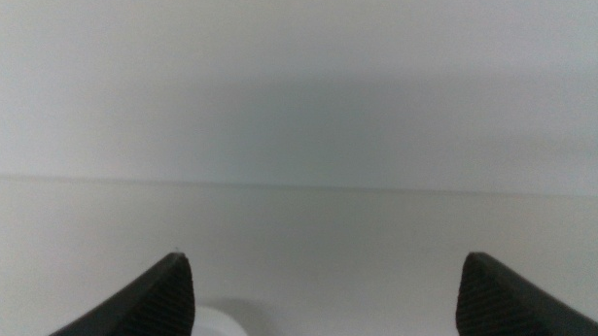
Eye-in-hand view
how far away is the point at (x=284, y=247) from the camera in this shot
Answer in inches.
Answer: The camera is 21.4in from the point at (x=284, y=247).
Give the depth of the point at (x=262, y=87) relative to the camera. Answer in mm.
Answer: Close to 516mm.
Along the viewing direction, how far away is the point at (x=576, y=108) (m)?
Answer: The camera is 0.453m from the point at (x=576, y=108).
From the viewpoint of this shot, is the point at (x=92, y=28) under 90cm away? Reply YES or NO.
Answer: YES
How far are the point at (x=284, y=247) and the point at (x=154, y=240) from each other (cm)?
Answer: Roughly 18.2cm.
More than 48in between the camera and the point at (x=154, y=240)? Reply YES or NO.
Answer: NO
